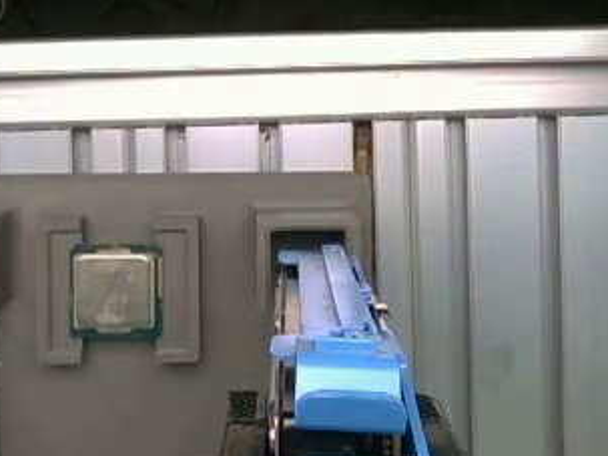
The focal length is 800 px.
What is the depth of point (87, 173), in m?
0.33
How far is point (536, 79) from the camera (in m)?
0.34
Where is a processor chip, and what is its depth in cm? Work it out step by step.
Position in the image: (115, 280)
Edge pixels: (116, 248), (116, 336)
Size in pixels = 336 - 248 = 88 px
Real size ~ 3.6 cm
Depth = focal length * real size / size in pixels = 800 * 3.6 / 88 = 32.7 cm
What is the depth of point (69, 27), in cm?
117.0
